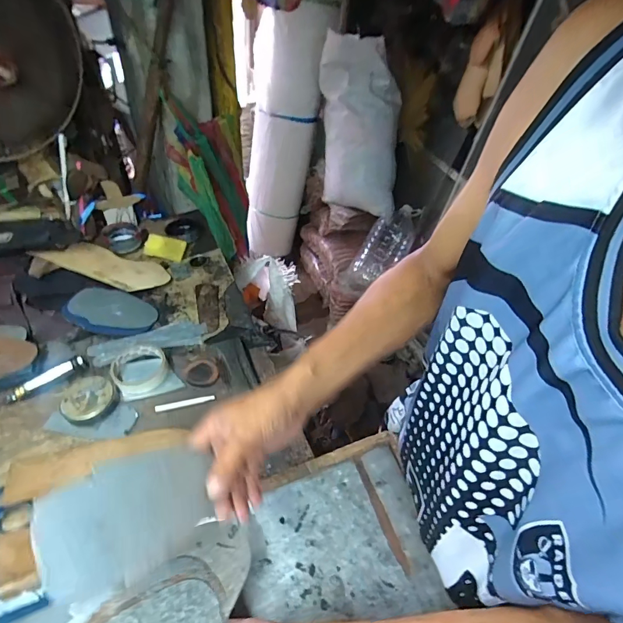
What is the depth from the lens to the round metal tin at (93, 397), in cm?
61.1
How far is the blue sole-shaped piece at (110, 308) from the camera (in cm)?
75.0
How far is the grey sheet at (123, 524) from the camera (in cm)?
33.8
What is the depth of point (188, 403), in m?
0.618
